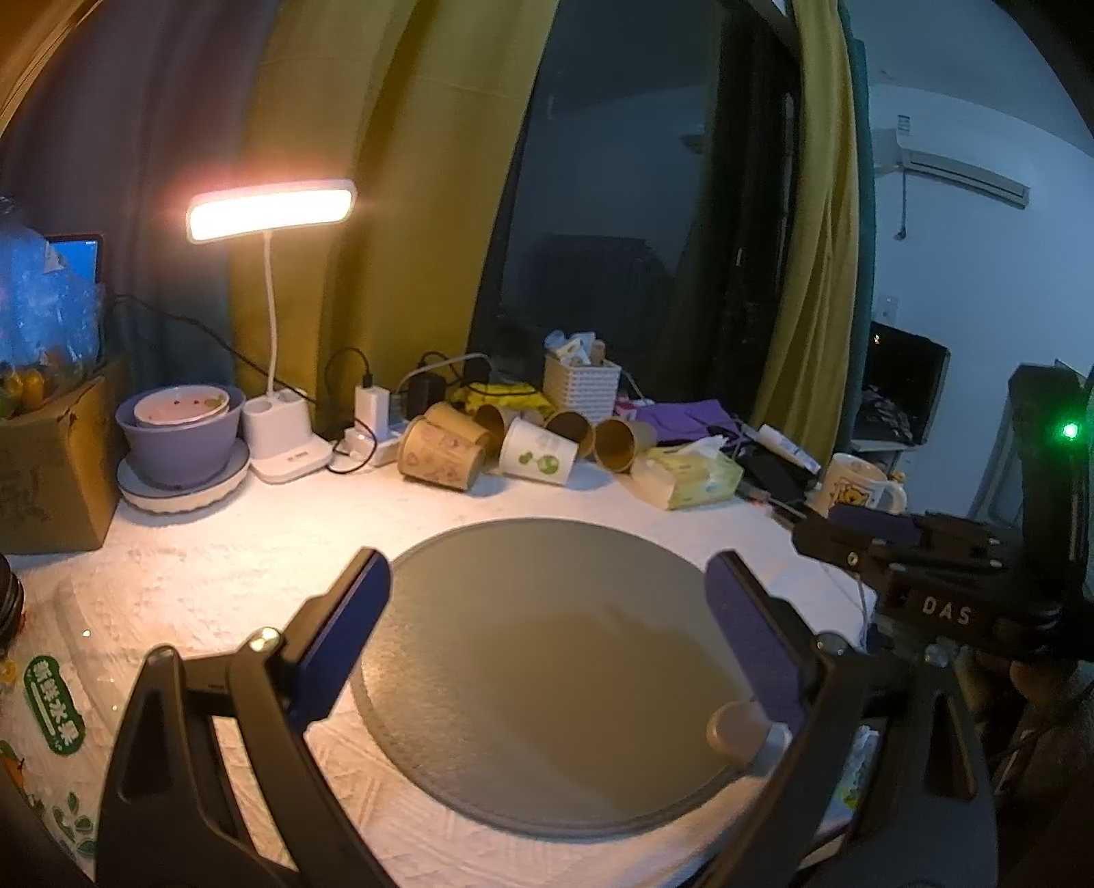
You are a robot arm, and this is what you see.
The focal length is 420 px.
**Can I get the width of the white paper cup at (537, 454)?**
6.0cm.

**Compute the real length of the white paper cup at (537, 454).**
8.5cm.

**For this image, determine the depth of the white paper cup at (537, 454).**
49.1cm.

